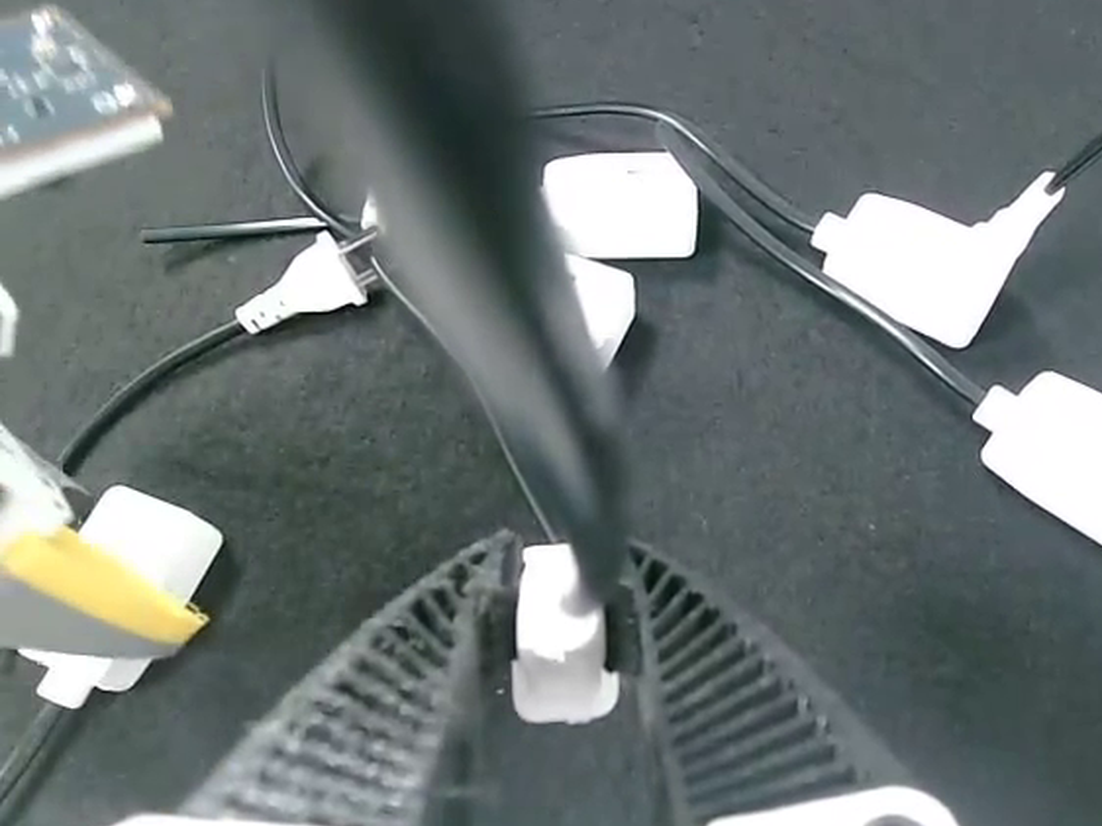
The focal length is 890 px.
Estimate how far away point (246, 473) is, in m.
0.267
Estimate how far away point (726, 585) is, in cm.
24.0
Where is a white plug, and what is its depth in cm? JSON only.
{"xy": [563, 654], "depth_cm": 11.9}
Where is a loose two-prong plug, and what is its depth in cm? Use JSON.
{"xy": [304, 299], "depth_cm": 28.4}
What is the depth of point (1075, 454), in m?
0.224
